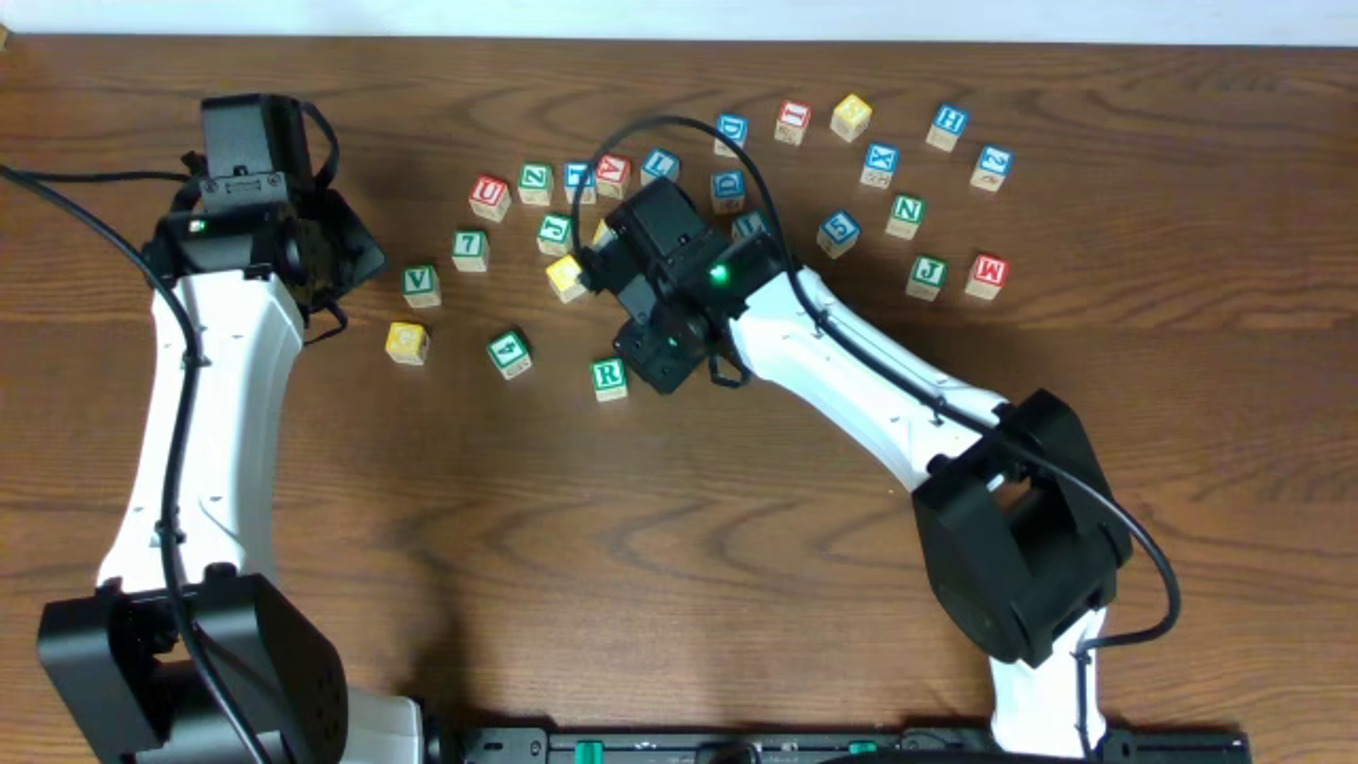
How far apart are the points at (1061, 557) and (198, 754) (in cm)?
42.8
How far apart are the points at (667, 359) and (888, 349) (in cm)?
27.5
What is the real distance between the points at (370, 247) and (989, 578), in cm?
48.9
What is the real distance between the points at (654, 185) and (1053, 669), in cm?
40.0
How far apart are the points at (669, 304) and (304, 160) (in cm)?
27.4
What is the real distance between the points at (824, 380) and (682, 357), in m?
0.234
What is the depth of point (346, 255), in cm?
71.2
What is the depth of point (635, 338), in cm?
78.8
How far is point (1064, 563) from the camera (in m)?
0.504
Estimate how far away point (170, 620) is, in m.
0.438
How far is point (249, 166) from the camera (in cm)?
57.9
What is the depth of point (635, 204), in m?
0.674
